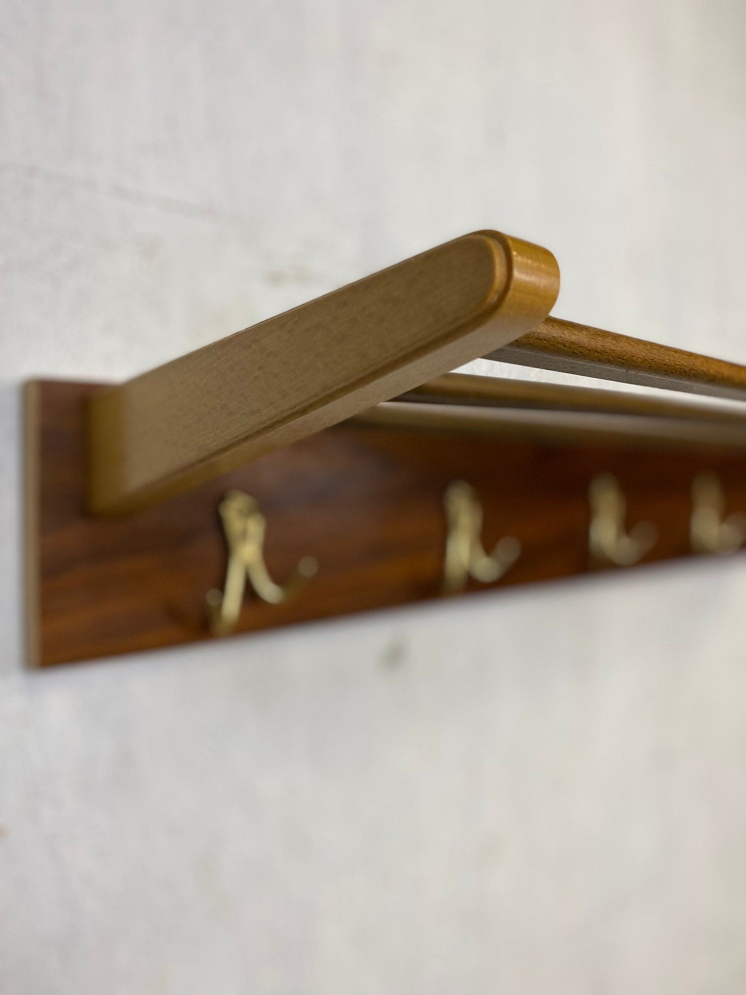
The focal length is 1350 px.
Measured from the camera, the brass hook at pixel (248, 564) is 65.4 centimetres away.
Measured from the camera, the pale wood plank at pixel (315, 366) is 46.0 centimetres away.
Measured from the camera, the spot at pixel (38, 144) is 59.9 centimetres away.
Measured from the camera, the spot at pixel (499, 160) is 83.3 centimetres away.
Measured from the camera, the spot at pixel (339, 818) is 74.4 centimetres away.
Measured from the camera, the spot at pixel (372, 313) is 44.7 centimetres away.
